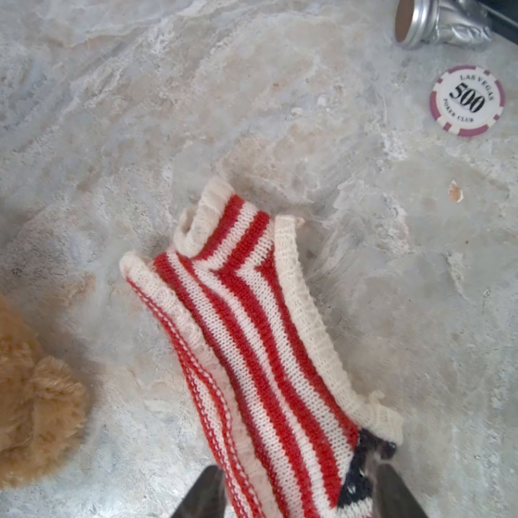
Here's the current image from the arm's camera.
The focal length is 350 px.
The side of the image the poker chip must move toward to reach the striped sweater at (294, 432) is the left.
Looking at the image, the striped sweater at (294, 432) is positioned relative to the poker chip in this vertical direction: down.
